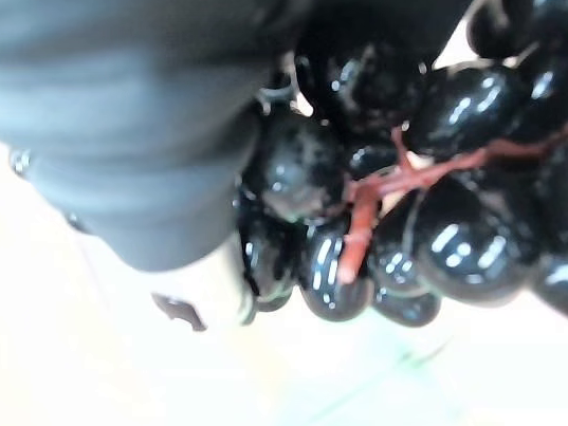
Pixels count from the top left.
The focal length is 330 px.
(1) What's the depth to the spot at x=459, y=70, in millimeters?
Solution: 80 millimeters.
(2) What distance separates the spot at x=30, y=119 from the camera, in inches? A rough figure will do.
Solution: That's 2 inches.
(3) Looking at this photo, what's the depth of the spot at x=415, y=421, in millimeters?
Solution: 242 millimeters or so.
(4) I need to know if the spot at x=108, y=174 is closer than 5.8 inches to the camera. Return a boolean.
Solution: True
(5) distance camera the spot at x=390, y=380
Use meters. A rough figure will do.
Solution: 0.25 meters, roughly.
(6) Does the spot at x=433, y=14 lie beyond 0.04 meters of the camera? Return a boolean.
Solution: True
